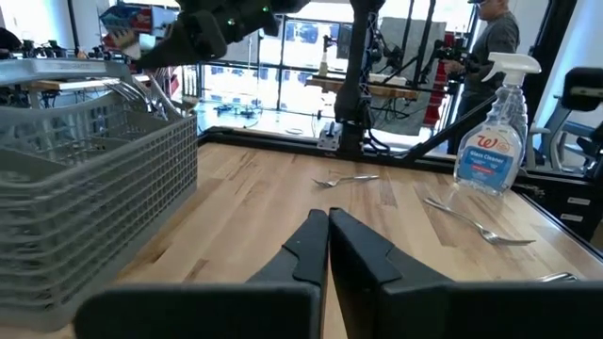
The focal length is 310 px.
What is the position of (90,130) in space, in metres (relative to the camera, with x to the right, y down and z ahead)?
(-0.293, -0.058, 0.416)

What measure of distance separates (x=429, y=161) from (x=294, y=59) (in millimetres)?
3251

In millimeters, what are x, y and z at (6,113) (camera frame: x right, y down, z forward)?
(-321, -64, 326)

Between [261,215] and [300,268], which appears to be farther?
[261,215]

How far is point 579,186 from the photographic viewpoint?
70.4 centimetres

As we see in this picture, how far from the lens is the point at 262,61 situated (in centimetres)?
375.1

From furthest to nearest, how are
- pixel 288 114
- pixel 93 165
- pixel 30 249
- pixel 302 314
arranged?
pixel 288 114 → pixel 93 165 → pixel 30 249 → pixel 302 314

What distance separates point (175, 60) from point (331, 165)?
1.427 feet

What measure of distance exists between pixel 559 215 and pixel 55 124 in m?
1.001

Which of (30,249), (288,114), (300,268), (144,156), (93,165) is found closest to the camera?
(300,268)

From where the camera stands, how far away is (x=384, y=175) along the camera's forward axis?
0.725m

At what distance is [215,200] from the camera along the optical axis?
504mm

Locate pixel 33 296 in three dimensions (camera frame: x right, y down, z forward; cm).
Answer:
(-23.5, 10.7, 26.2)

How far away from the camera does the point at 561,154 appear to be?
6.900 ft

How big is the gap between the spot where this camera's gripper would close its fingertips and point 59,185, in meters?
0.275

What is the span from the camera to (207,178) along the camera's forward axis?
0.591 metres

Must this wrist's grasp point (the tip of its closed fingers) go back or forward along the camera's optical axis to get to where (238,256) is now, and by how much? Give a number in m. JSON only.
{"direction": "forward", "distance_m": 0.260}

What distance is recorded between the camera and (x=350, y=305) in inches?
3.10

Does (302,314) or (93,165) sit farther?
(93,165)

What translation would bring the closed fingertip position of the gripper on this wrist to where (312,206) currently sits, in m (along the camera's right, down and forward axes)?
(0.004, 0.040, 0.417)

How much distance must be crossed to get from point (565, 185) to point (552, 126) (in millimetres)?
1700

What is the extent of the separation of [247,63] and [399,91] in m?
1.969

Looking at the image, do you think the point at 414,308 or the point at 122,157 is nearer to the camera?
the point at 414,308

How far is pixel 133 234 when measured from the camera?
377mm

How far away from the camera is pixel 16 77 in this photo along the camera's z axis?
30.1cm

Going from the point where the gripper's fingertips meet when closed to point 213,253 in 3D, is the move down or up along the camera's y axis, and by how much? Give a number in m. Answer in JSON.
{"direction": "down", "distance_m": 0.079}

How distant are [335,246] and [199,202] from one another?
1.446 ft
